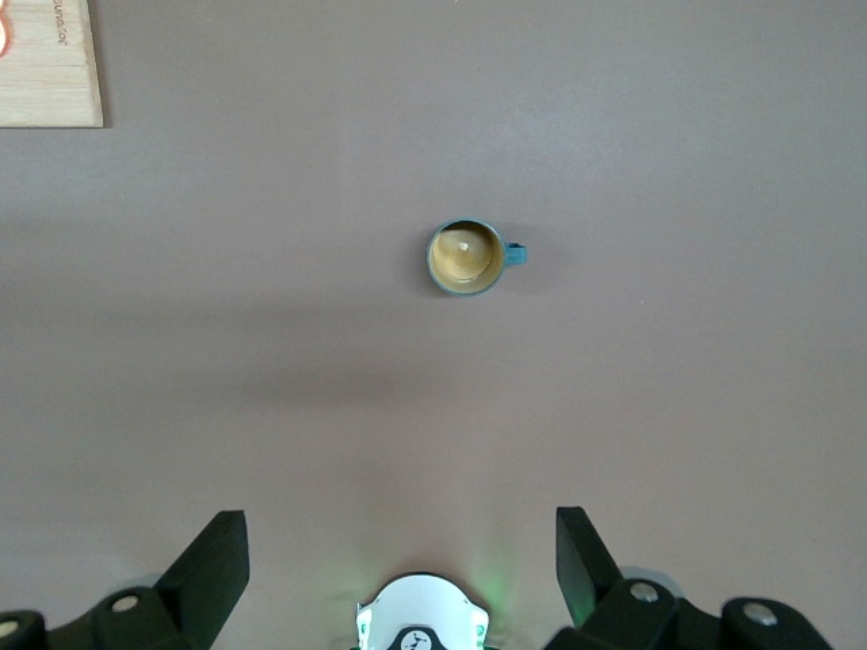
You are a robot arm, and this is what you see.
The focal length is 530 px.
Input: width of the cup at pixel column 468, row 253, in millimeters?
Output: about 94 mm
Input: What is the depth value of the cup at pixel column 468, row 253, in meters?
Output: about 0.642 m
